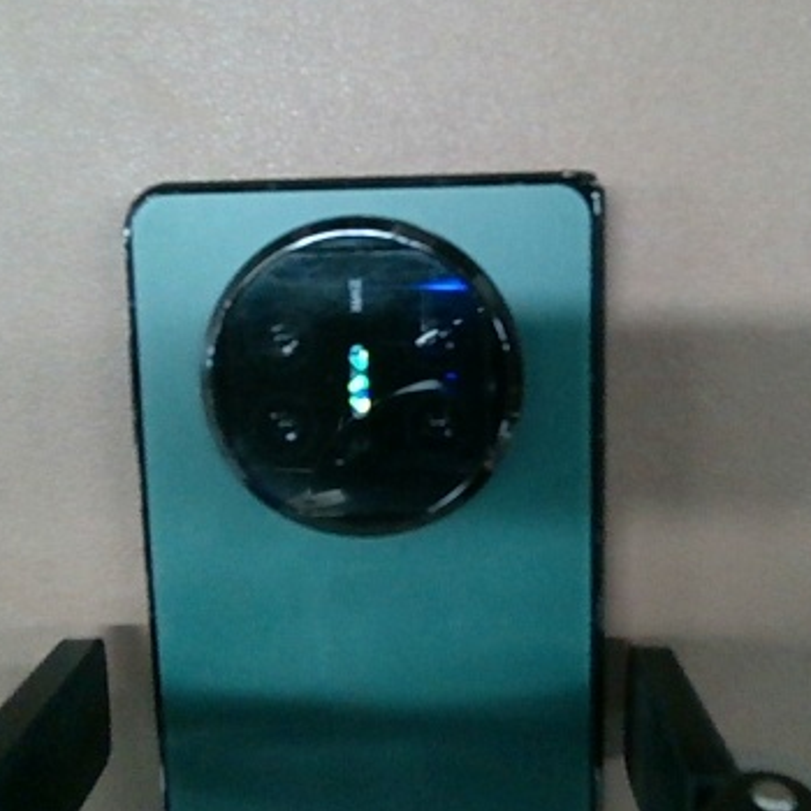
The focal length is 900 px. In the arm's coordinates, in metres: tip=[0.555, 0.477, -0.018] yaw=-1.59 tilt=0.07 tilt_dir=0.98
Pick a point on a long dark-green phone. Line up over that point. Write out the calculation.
Long dark-green phone: at (367, 571)
Spot straight below the gripper: (375, 668)
Gap right in the picture ≈ 0.003 m
Gap up in the picture ≈ 0.026 m
Picture right, in the arm's axes = (cos(yaw), sin(yaw)) = (cos(-1.59), sin(-1.59)) = (-0.019, -1.000)
Picture up, in the arm's axes = (-sin(yaw), cos(yaw)) = (1.000, -0.019)
Move = gap right · picture right + gap up · picture up = 0.003 · (-0.019, -1.000) + 0.026 · (1.000, -0.019) = (0.026, -0.003) m
Goal = tip + move = (0.555, 0.477) + (0.026, -0.003) = (0.581, 0.474) m
Length of the move = √(0.026² + (-0.003)²) = 0.026 m
Lined up to begin with (within 0.02 m)? 0.026 ≥ 0.02, so no
